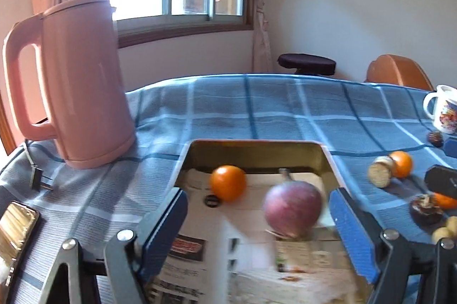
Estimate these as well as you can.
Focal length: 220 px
[request] Width of the orange please. I need it in cm. Roughly is fine. Say it as you would aloud.
[reply] four centimetres
[request] Range to the orange in cm? Roughly is fine. Say it as you would aloud.
[reply] twenty centimetres
[request] Estimate, in the real 3D scene, the distance from the orange @ (227,183) to the tin tray @ (255,146). I need it in cm. Roughly is fine. Say it as you would aloud.
[reply] six centimetres
[request] Could you check which is nearer to the camera, the purple fruit or the tin tray?
[reply] the purple fruit
